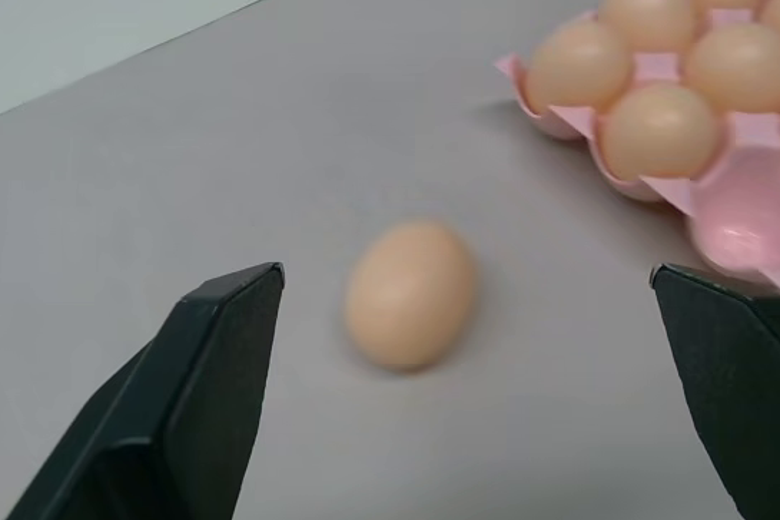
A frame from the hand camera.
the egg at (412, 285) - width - 0.045 m
